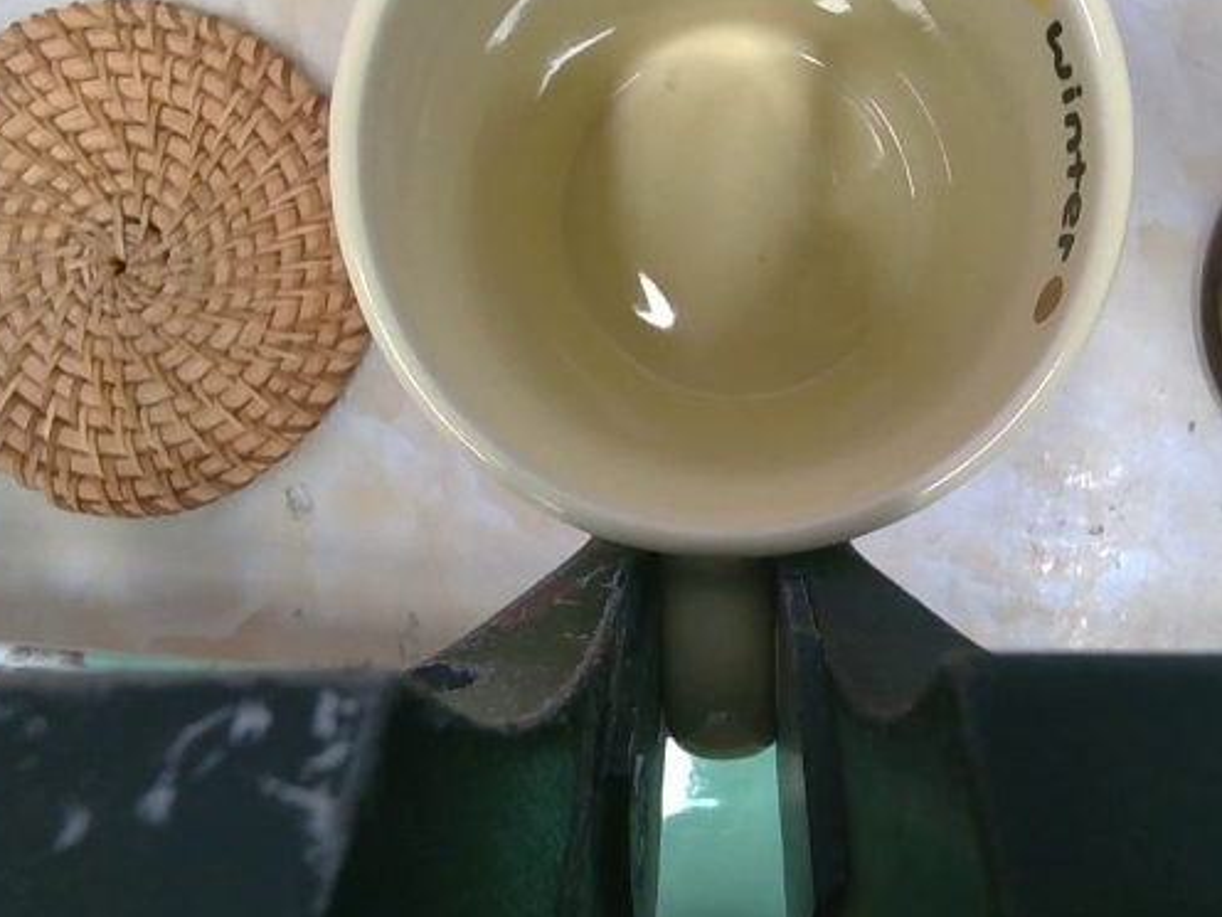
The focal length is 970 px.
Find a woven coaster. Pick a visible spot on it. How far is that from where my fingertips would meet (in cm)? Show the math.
Where the fingertips would meet: pixel (729, 511), depth ≈ 14.9 cm
Woven coaster: pixel (166, 329), depth ≈ 20.0 cm
Ahead = object depth − fingertip depth = 20.0 − 14.9 = 5.1 cm
Right of the fingertips ≈ -11.9 cm
Down from the fingertips ≈ -3.1 cm
Total distance = √(ahead² + right² + down²) = √(5.1² + (-11.9)² + (-3.1)²) = 13.3 cm
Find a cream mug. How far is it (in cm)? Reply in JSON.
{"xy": [735, 102], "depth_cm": 13.6}
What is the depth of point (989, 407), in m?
0.100
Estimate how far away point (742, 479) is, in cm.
11.4
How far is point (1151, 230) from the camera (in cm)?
19.7
